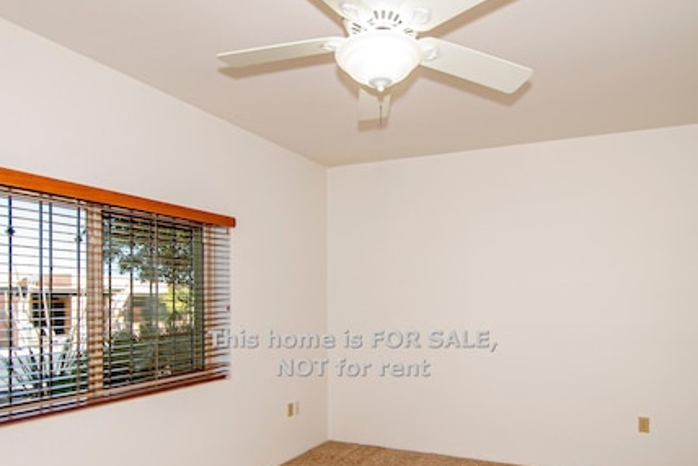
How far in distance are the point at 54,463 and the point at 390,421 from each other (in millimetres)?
2775

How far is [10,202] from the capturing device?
2.25 m

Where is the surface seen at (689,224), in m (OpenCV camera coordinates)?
(2.38, -0.05, 3.59)

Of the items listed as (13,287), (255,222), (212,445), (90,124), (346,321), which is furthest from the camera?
(346,321)

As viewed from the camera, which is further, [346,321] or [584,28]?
[346,321]

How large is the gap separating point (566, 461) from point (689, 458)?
794 millimetres

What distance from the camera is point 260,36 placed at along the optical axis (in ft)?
7.84

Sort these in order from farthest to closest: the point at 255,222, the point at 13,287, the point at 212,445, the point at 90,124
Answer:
the point at 255,222 → the point at 212,445 → the point at 90,124 → the point at 13,287

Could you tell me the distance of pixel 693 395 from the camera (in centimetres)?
346

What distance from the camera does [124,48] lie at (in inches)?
99.5

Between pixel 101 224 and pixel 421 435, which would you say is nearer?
pixel 101 224

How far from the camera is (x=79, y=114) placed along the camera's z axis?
2.59 metres

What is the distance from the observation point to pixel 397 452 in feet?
13.8

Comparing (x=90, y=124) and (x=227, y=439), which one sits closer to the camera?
(x=90, y=124)

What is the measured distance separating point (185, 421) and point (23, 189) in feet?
5.30

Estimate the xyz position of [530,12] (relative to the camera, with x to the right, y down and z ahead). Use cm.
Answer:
(75, -90, 218)

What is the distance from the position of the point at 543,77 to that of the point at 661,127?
4.83 feet

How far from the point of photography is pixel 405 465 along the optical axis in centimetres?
387

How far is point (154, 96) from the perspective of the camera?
3.01 m

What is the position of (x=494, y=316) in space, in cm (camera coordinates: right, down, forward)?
(119, 69, 409)

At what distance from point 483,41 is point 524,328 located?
94.1 inches

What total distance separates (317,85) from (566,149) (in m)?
2.13

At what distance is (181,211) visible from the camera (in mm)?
3061
